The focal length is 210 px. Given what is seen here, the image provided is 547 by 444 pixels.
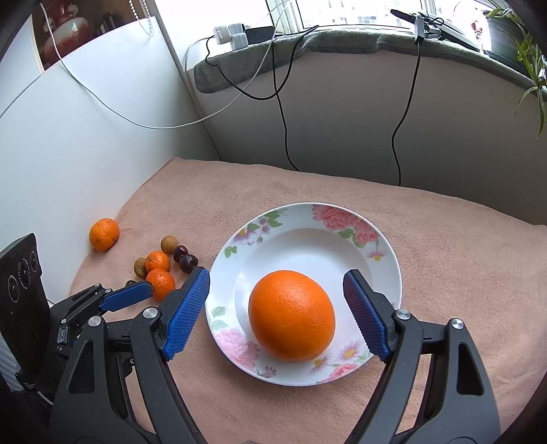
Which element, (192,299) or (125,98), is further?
(125,98)

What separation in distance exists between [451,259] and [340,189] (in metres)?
0.171

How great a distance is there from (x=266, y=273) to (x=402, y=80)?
346 millimetres

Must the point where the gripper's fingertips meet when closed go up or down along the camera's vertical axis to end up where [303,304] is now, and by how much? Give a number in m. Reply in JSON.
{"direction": "down", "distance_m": 0.021}

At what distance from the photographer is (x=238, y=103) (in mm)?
430

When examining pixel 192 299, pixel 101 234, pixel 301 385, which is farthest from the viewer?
pixel 101 234

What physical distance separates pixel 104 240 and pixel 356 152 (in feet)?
1.713

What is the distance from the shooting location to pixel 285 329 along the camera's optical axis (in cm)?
11.9

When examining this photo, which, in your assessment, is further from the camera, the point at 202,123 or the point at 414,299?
the point at 202,123

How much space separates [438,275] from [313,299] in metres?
0.146

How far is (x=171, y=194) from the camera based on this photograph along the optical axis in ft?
1.238

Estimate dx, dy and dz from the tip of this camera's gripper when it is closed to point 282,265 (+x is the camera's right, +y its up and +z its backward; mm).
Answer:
(7, -16, -88)

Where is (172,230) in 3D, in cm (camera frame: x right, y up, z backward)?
(-16.4, -2.3, -30.9)

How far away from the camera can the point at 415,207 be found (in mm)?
220

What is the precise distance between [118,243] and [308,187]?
37.0 centimetres

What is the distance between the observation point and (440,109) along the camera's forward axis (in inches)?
8.99

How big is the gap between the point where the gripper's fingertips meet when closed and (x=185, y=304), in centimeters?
6.3

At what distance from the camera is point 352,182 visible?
0.277m

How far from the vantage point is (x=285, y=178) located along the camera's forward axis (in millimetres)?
316

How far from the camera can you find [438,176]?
314 millimetres

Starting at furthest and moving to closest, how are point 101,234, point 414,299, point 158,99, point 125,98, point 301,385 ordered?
point 158,99, point 125,98, point 101,234, point 414,299, point 301,385

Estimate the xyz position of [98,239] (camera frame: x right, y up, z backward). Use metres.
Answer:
(-0.336, -0.045, -0.294)

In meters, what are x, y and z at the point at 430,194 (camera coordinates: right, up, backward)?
(0.209, 0.029, -0.224)

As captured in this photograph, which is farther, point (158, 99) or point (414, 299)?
point (158, 99)

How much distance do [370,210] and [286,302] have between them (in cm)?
16.5

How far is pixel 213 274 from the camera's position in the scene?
0.202 metres

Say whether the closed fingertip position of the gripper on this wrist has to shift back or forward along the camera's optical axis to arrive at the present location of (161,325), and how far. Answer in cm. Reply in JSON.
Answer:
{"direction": "back", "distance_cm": 6.4}
